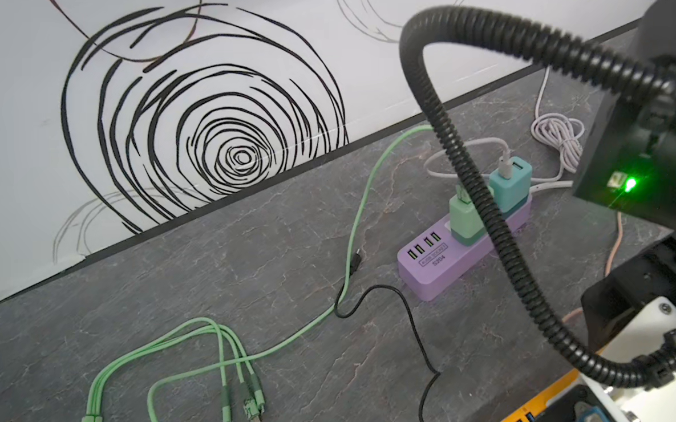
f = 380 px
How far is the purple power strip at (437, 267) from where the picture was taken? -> I'd estimate 356 mm.
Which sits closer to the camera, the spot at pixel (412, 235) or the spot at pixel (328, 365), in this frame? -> The spot at pixel (328, 365) is nearer.
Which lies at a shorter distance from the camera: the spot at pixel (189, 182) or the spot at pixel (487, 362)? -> The spot at pixel (487, 362), I think.
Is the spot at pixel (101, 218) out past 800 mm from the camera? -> No
